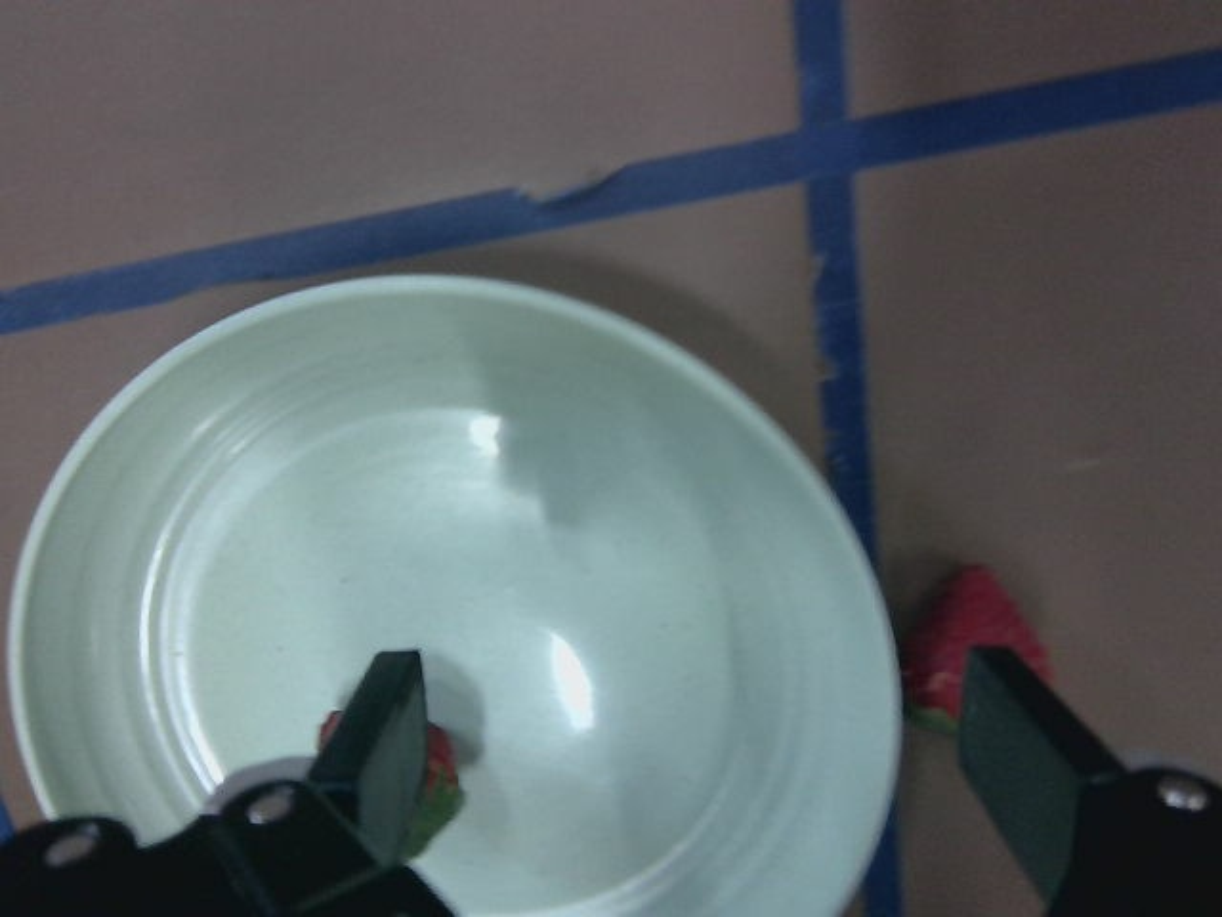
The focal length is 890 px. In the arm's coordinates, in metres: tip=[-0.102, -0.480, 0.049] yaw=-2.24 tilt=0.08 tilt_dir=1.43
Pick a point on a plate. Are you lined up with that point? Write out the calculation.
Plate: pixel (480, 316)
Going straight down, the gripper lands at: (694, 585)
Error right in the picture ~ -0.042 m
Error up in the picture ~ 0.061 m
Picture right, in the arm's axes = (cos(yaw), sin(yaw)) = (cos(-2.24), sin(-2.24)) = (-0.620, -0.784)
Picture up, in the arm's axes = (-sin(yaw), cos(yaw)) = (0.784, -0.620)
Move = error right * picture right + error up * picture up = -0.042 * (-0.620, -0.784) + 0.061 * (0.784, -0.620) = (0.074, -0.005) m
Goal = tip + move = (-0.102, -0.480) + (0.074, -0.005) = (-0.028, -0.485) m
Distance to move = sqrt(0.074**2 + (-0.005)**2) = 0.074 m
Lined up (within 0.02 m)? 0.074 >= 0.02, so no
